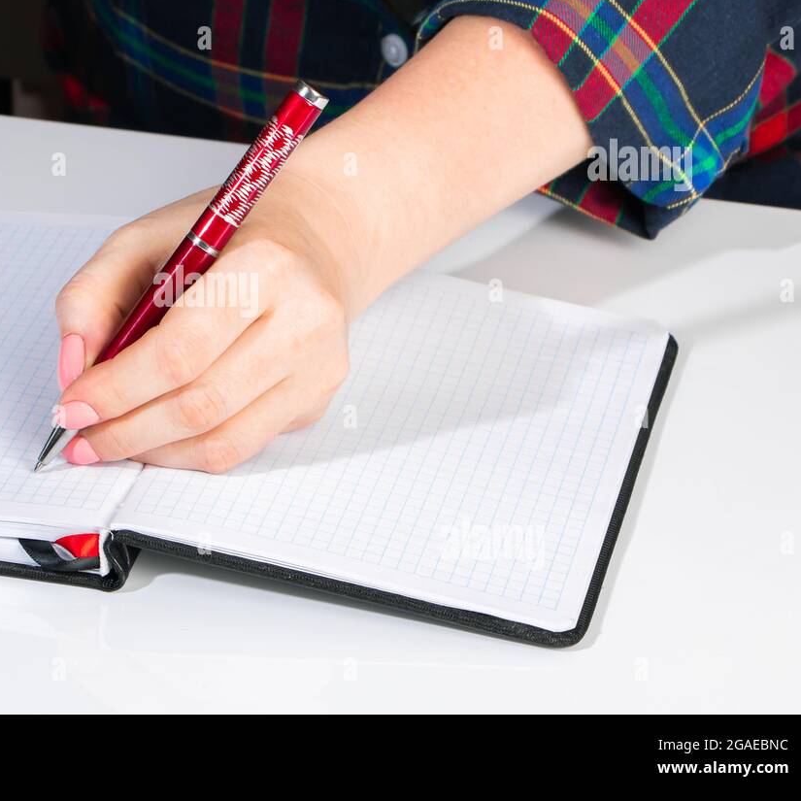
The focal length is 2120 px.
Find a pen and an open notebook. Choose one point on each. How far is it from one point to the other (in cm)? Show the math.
Pen: pixel (214, 225), depth ≈ 62.1 cm
Open notebook: pixel (328, 503), depth ≈ 61.8 cm
Gap across the image ≈ 8.8 cm
Depth gap = 62.1 - 61.8 = 0.3 cm
Straight-line distance = sqrt(gap across the image^2 + depth gap^2) = sqrt(8.8^2 + 0.3^2) = 8.8 cm
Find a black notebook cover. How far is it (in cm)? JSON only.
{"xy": [137, 541], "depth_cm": 60.0}
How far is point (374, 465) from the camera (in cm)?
63.3
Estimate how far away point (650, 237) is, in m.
0.758
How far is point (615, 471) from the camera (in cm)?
63.4
